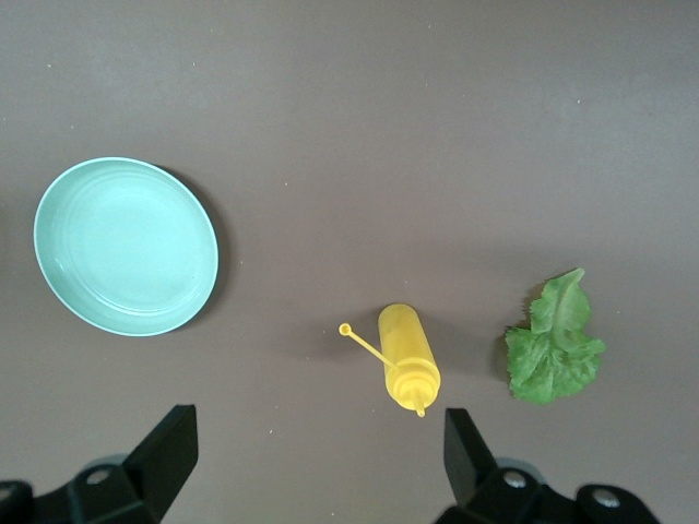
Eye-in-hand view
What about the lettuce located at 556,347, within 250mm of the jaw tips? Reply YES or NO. NO
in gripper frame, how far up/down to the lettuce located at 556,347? 77mm down
